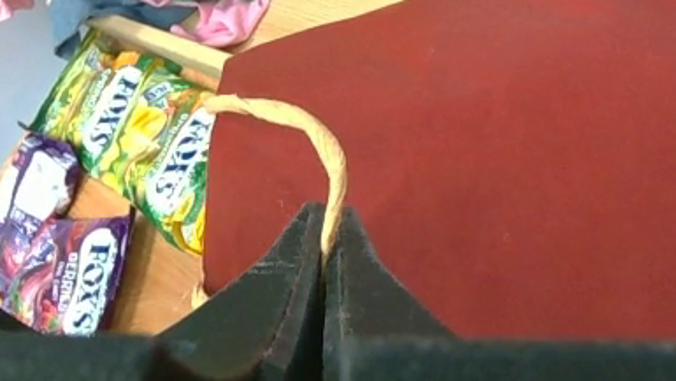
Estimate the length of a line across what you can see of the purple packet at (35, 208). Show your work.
True span ~ 13.6 cm
Opposite edges: (19, 269), (54, 138)
Span in the image = sqrt((54 - 19)**2 + (269 - 138)**2) = 136 px
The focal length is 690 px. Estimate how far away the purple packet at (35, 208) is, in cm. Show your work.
Distance = focal length * true span / span in the image = 690 * 13.6 / 136 = 69.0 cm
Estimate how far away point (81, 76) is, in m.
0.752
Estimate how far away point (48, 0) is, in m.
0.825
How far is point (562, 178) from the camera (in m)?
0.217
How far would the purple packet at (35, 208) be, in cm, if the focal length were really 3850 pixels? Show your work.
Distance = focal length * true span / span in the image = 3850 * 13.6 / 136 = 385.0 cm
